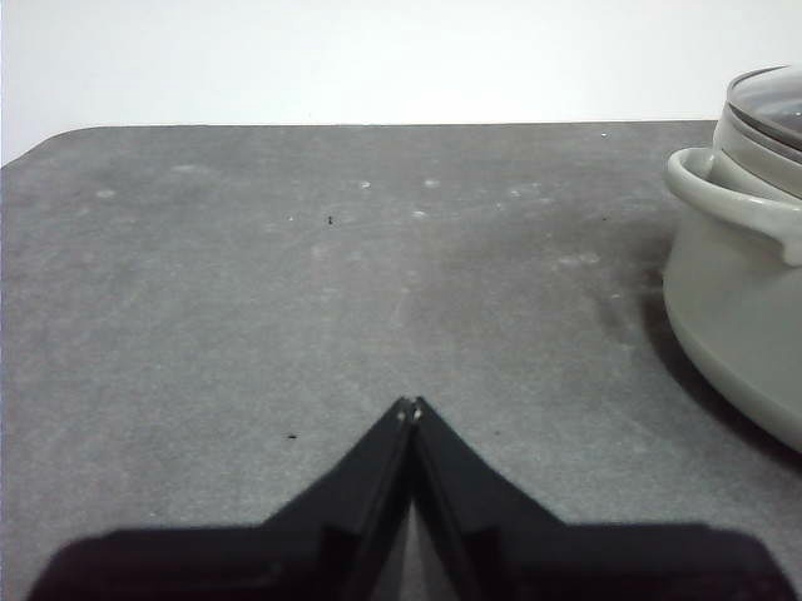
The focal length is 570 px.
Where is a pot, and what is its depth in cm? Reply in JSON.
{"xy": [739, 263], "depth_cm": 25.3}
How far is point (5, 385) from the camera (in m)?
0.312
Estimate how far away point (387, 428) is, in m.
0.112
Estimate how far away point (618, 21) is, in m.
0.679
